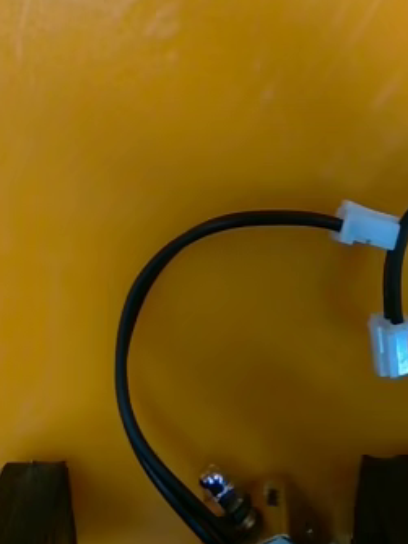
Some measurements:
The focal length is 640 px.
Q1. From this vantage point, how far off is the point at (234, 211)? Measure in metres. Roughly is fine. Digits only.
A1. 0.09

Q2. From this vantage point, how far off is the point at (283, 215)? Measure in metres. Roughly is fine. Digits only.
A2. 0.09

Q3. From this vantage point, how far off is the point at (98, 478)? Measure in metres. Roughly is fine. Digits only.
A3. 0.11

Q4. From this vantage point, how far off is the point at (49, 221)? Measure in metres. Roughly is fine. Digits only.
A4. 0.09

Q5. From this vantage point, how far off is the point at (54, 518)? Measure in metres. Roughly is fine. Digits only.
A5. 0.09

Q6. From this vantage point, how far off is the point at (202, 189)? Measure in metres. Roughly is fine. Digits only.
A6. 0.09

